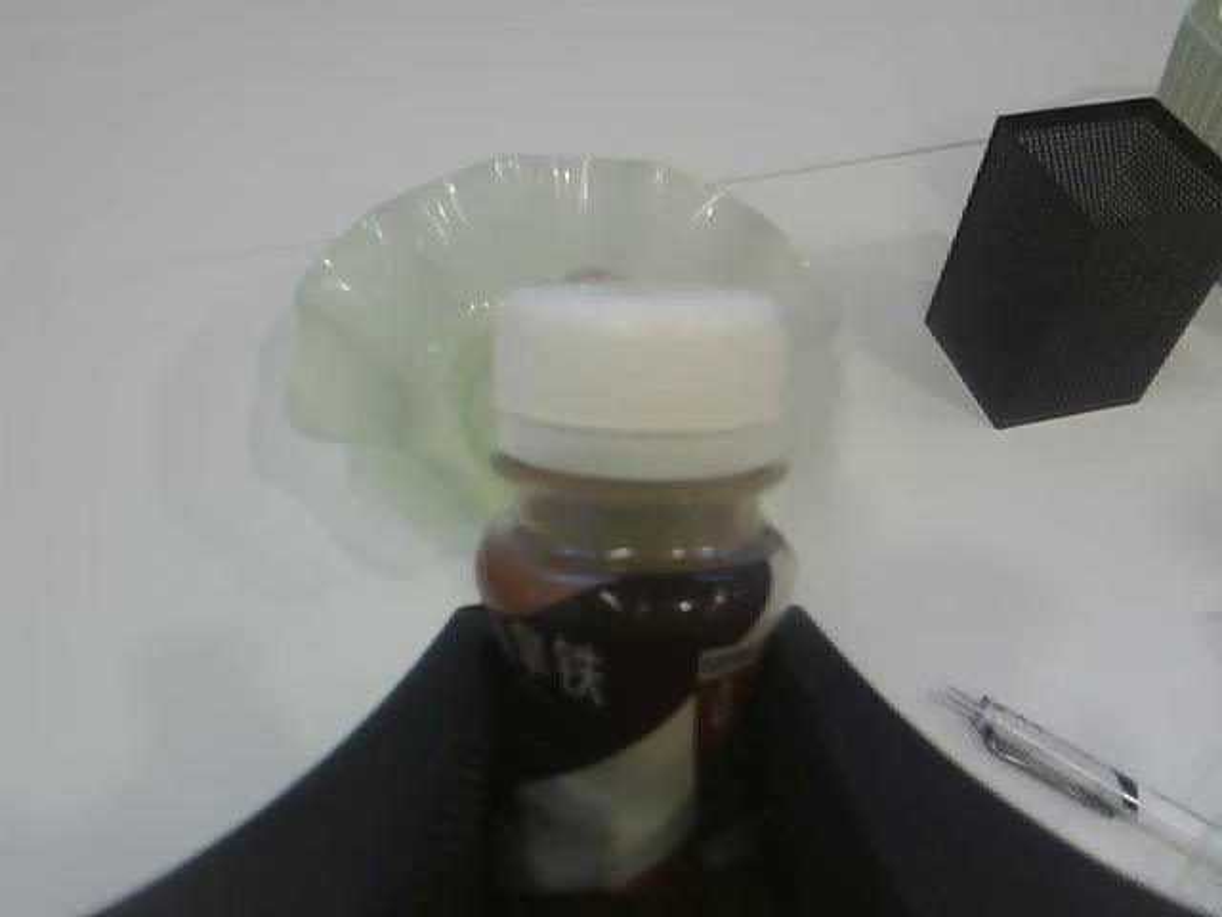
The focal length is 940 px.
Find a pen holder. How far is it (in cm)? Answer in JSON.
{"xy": [1083, 262], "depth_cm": 34.2}
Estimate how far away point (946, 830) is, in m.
0.072
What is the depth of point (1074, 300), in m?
0.357
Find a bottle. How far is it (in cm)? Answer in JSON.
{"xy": [634, 572], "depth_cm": 9.7}
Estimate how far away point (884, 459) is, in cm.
40.0
